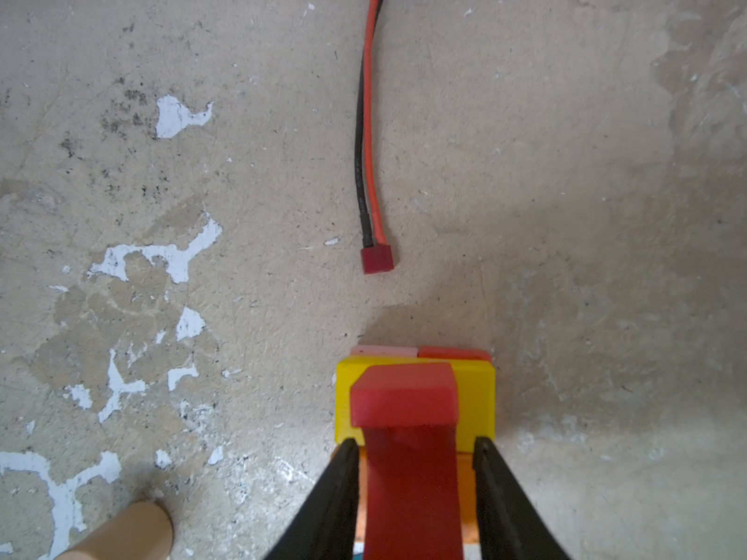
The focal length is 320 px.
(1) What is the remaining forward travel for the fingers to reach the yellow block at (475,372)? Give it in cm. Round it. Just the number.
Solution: 3
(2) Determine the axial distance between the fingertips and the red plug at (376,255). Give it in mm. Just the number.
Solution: 68
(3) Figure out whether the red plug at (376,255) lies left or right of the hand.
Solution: left
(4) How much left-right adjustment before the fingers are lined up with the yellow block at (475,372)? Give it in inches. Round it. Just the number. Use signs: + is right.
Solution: 1
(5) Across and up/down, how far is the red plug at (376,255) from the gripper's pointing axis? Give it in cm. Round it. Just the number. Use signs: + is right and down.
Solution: [-2, -3]
